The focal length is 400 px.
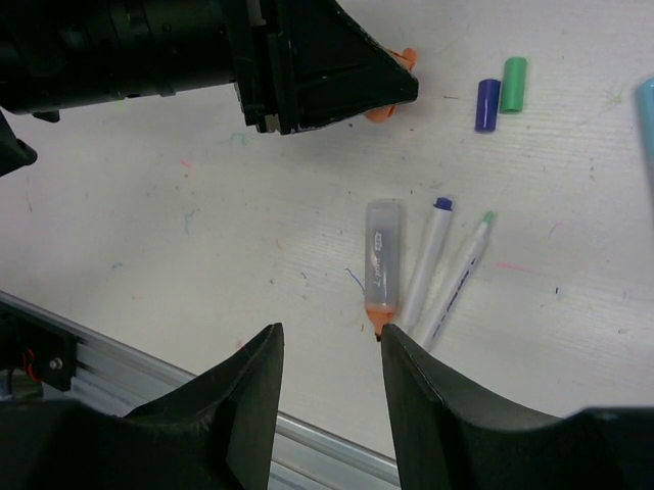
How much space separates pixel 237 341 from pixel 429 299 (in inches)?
7.02

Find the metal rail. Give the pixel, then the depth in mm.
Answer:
[337, 443], 334 mm

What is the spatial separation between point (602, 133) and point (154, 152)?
1.147 feet

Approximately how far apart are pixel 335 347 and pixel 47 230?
0.359 metres

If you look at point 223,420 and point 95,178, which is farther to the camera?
point 95,178

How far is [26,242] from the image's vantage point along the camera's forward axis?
464 mm

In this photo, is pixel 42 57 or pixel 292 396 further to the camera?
pixel 292 396

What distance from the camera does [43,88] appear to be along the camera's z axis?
0.171 metres

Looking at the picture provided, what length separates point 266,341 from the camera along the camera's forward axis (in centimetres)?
11.5

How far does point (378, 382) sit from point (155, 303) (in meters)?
0.232

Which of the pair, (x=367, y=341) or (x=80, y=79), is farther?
(x=367, y=341)

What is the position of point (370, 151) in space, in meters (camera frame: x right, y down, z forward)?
(0.025, -0.072, 0.288)

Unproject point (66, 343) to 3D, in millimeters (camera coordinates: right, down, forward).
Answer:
(-297, 102, 440)

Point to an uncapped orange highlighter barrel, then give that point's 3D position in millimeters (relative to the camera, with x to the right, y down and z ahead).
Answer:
(382,261), at (33, 7, 283)

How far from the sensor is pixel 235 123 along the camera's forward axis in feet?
1.078

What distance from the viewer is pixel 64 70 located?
0.168 meters

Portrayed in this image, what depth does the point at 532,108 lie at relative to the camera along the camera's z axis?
24.5 centimetres

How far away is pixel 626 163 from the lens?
23.0 cm

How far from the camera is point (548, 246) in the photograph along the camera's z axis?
25.3 cm
